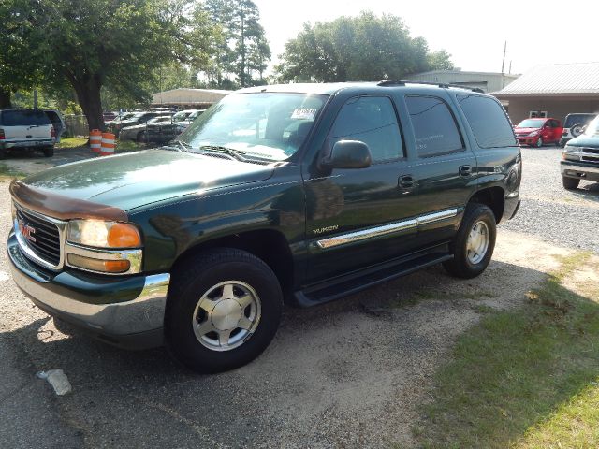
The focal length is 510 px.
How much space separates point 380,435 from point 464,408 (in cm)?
59

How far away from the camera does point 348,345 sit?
3.76 meters

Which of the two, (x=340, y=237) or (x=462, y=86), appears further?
(x=462, y=86)

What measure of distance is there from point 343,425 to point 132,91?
71.7 ft

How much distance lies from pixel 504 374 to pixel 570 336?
101cm

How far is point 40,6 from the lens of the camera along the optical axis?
17.2 m

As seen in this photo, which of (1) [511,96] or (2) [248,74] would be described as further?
(2) [248,74]

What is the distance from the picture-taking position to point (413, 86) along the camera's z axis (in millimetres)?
4539

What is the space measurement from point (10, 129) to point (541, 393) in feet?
55.2

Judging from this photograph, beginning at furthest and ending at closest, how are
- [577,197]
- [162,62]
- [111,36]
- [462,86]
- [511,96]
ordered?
[511,96] → [162,62] → [111,36] → [577,197] → [462,86]

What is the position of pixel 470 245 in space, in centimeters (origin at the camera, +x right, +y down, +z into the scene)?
(176, 22, 522)

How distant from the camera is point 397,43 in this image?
55969 mm

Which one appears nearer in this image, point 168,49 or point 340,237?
point 340,237

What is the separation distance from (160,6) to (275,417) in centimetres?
2107

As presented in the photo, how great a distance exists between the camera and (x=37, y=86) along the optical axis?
2141 cm

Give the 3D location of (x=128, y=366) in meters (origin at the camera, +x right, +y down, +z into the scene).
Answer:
(-1.13, 0.94, 3.34)

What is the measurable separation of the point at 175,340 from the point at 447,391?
1708 millimetres

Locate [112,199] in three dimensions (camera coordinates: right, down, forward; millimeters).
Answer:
(-1051, -140, 2846)

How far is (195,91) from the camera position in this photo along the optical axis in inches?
2267

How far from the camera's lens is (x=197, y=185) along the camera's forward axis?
3.04 meters

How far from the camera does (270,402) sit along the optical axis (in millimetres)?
3008

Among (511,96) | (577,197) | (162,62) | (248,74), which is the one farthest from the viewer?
(248,74)

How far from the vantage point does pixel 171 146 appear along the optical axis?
14.2ft
